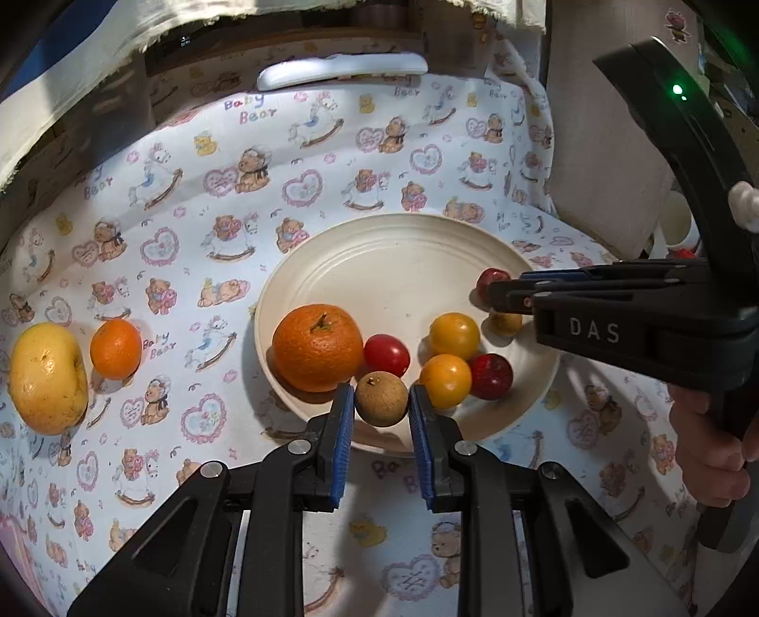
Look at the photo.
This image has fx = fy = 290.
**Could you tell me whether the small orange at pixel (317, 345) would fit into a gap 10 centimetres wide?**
yes

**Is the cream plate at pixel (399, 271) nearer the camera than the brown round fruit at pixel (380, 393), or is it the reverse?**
The brown round fruit is closer to the camera.

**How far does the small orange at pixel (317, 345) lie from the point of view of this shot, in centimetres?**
It's roughly 13.8 centimetres from the lens.

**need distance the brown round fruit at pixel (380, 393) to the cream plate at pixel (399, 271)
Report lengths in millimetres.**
Close to 128 millimetres.

